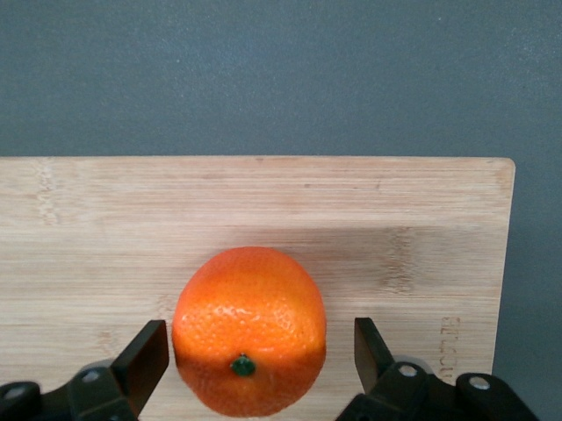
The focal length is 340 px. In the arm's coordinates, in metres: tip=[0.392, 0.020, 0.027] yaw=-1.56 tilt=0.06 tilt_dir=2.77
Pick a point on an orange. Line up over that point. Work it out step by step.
Orange: at (249, 329)
Where the gripper would land: (262, 342)
Offset right in the picture ≈ -0.001 m
Offset up in the picture ≈ 0.027 m
Picture right, in the arm's axes = (cos(yaw), sin(yaw)) = (cos(-1.56), sin(-1.56)) = (0.011, -1.000)
Picture up, in the arm's axes = (-sin(yaw), cos(yaw)) = (1.000, 0.011)
Move = offset right * picture right + offset up * picture up = -0.001 * (0.011, -1.000) + 0.027 * (1.000, 0.011) = (0.027, 0.001) m
Goal = tip + move = (0.392, 0.020) + (0.027, 0.001) = (0.419, 0.021) m
Distance to move = sqrt(0.027^2 + 0.001^2) = 0.027 m
Lined up before the move (within 0.02 m)? 0.027 >= 0.02, so no
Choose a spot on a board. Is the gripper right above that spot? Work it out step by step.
Board: at (263, 202)
Where the gripper would land: (262, 342)
Offset right in the picture ≈ 0.001 m
Offset up in the picture ≈ 0.066 m
Picture right, in the arm's axes = (cos(yaw), sin(yaw)) = (cos(-1.56), sin(-1.56)) = (0.011, -1.000)
Picture up, in the arm's axes = (-sin(yaw), cos(yaw)) = (1.000, 0.011)
Move = offset right * picture right + offset up * picture up = 0.001 * (0.011, -1.000) + 0.066 * (1.000, 0.011) = (0.066, 0.000) m
Goal = tip + move = (0.392, 0.020) + (0.066, 0.000) = (0.458, 0.020) m
Distance to move = sqrt(0.066^2 + 0.000^2) = 0.066 m
Lined up (within 0.02 m)? 0.066 >= 0.02, so no
